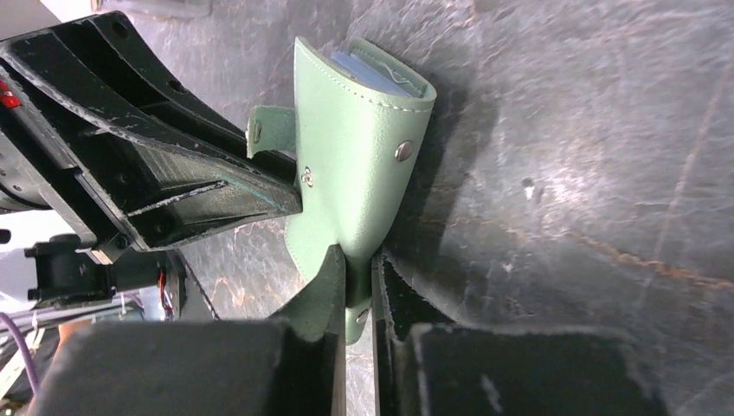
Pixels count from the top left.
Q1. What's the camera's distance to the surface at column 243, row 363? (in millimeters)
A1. 32 millimeters

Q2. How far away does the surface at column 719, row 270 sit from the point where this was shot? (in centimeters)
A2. 7.5 centimeters

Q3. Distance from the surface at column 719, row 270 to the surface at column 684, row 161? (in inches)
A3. 0.9 inches

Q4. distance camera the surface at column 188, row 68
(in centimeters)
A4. 36.8 centimeters

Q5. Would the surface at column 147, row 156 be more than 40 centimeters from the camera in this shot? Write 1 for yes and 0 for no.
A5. 0

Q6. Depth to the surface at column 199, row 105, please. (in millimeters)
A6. 183 millimeters

